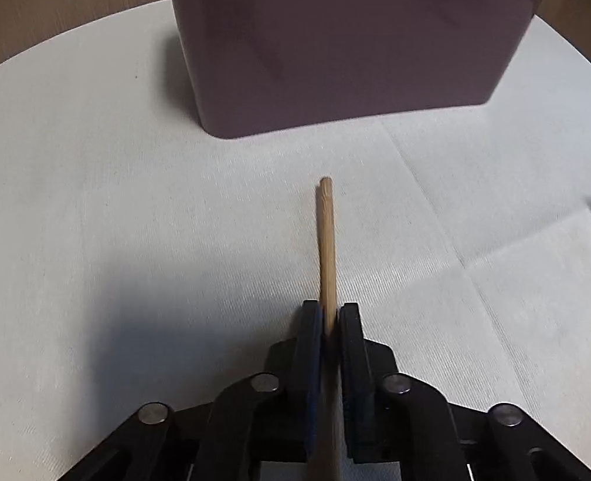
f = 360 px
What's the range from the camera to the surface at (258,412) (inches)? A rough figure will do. approx. 3in
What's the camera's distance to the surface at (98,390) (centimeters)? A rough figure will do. approx. 11cm
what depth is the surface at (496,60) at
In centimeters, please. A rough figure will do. approx. 16cm
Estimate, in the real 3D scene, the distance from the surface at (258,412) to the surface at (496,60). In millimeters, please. approx. 201mm
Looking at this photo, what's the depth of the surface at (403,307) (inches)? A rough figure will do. approx. 5in
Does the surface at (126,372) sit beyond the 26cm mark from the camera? no
